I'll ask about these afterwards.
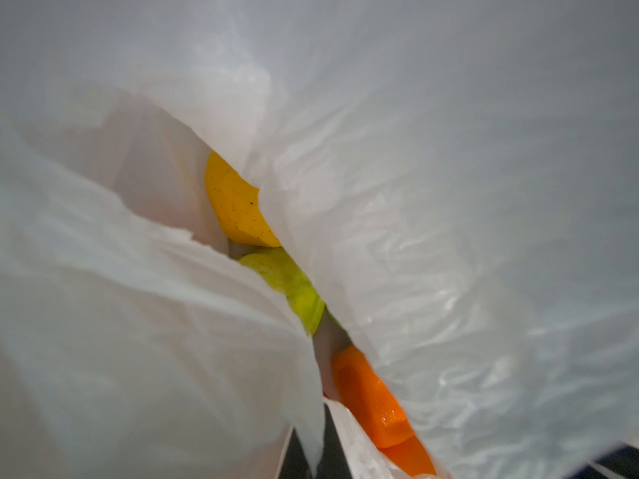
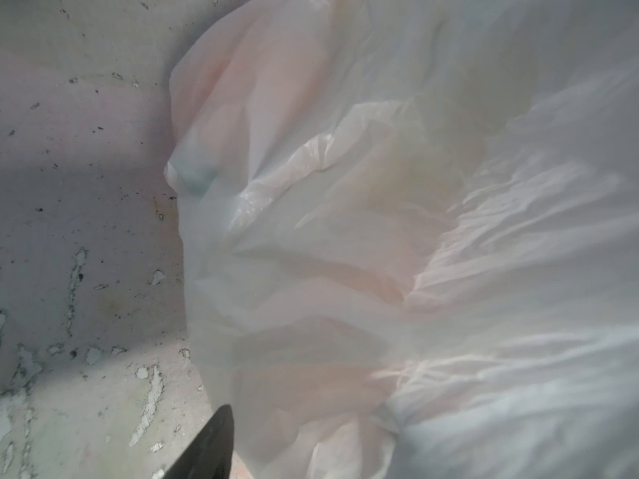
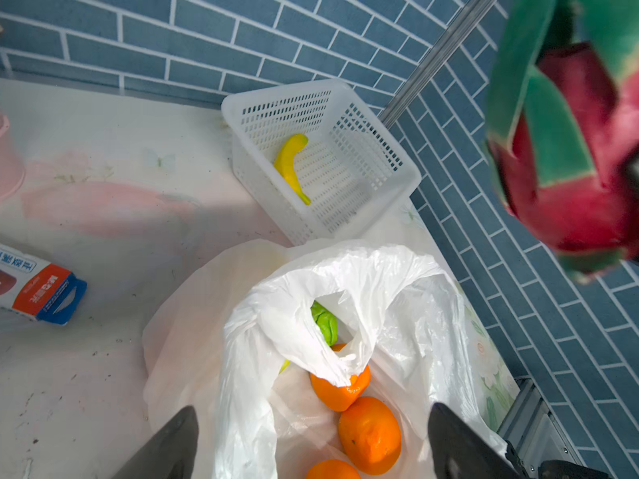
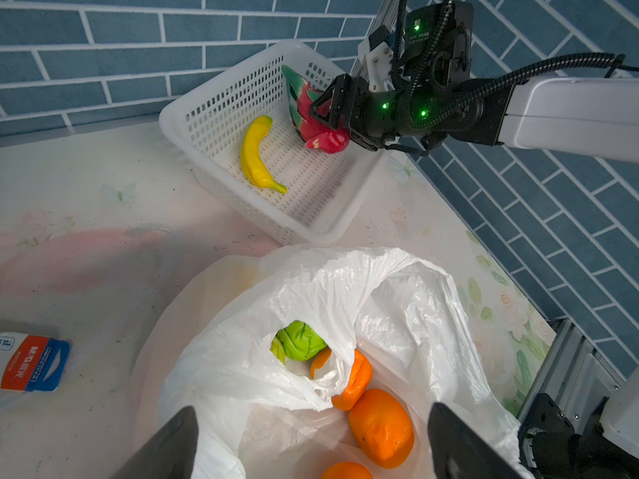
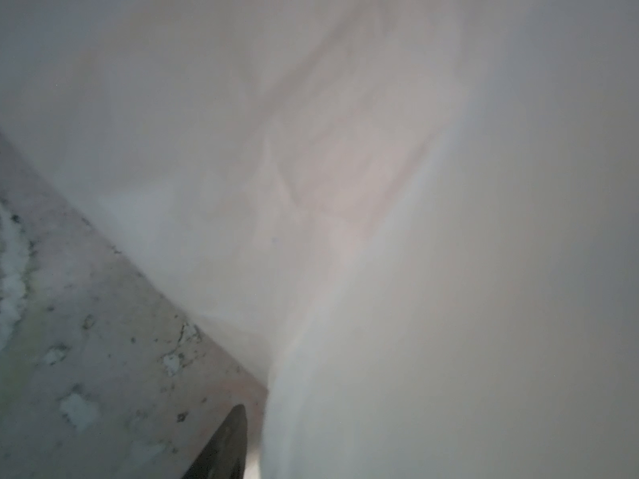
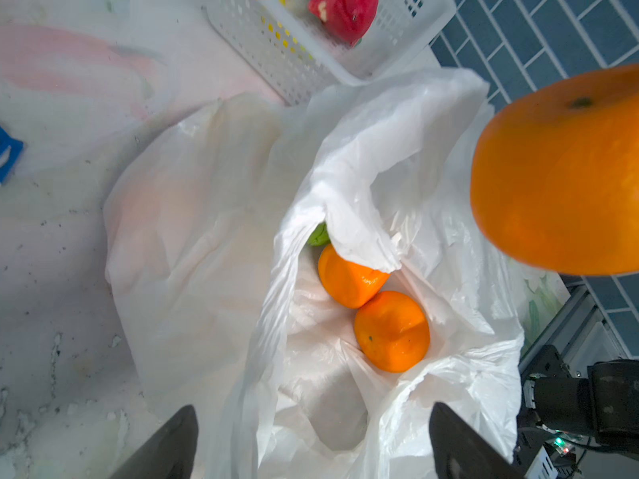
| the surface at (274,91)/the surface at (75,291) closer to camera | surface at (75,291) |
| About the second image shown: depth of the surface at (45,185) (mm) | 138 |
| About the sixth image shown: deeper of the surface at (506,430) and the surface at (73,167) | surface at (73,167) |
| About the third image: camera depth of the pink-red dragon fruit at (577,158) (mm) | 142 |
